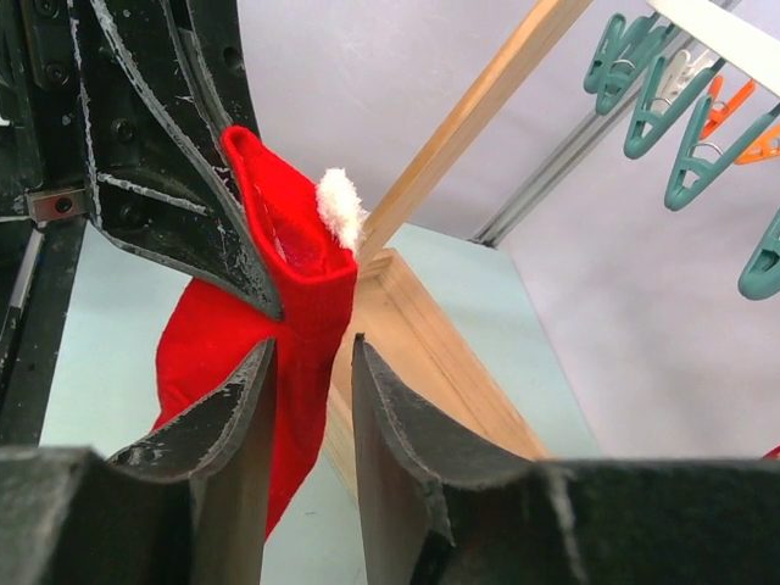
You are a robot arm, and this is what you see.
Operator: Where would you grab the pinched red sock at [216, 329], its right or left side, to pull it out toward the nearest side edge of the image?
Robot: left
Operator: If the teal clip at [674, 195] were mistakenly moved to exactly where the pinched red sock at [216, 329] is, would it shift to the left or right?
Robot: left
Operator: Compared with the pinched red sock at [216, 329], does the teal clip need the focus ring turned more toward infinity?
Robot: yes
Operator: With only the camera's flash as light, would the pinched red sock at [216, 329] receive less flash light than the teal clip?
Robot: no
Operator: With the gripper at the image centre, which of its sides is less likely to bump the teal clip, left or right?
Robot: left
